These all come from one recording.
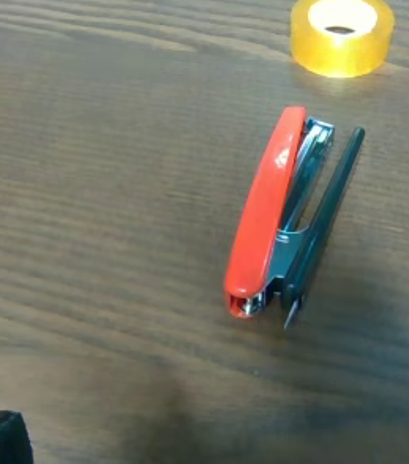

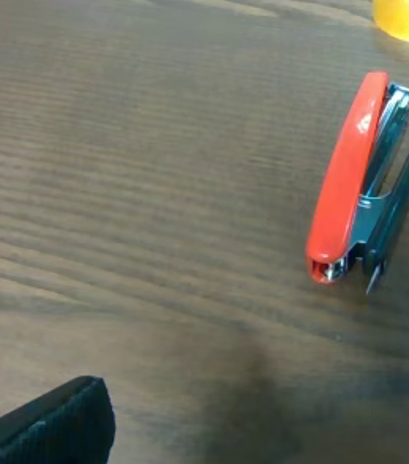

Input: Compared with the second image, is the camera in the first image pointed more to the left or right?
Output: Right
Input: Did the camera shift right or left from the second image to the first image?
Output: Right
